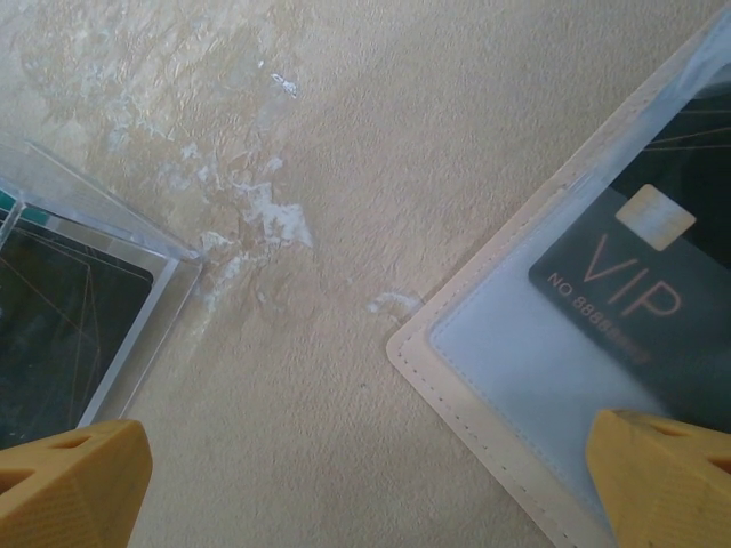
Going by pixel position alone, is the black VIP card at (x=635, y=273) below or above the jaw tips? Above.
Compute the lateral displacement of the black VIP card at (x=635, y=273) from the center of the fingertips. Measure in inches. Right 2.3 inches.
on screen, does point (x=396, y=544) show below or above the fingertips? Below.
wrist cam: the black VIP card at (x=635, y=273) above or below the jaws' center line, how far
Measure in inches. Up 1.2 inches.
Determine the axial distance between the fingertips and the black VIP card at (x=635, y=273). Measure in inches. 0.6 inches.
